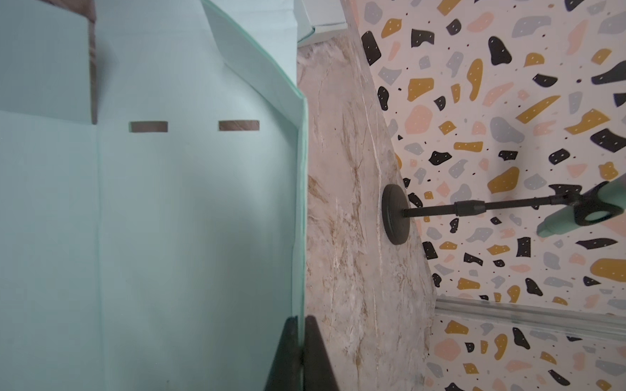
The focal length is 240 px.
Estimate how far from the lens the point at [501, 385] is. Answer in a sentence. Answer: Relative to the camera, the point at [501, 385] sits at a depth of 53.8 centimetres.
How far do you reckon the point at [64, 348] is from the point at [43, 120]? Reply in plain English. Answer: Straight-line distance, the point at [64, 348] to the point at [43, 120]: 9.7 centimetres.
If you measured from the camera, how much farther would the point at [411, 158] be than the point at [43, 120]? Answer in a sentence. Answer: The distance from the camera to the point at [411, 158] minus the distance to the point at [43, 120] comes out to 47.5 centimetres.
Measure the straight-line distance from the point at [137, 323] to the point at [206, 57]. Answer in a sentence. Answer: The vector from the point at [137, 323] to the point at [206, 57] has a length of 13.2 centimetres.
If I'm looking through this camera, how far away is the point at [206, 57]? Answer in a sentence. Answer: The camera is separated from the point at [206, 57] by 12.0 centimetres.
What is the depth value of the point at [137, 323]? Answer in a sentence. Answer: From the lens, the point at [137, 323] is about 11.7 centimetres away.
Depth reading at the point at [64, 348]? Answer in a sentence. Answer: The picture puts the point at [64, 348] at a depth of 10.1 centimetres.
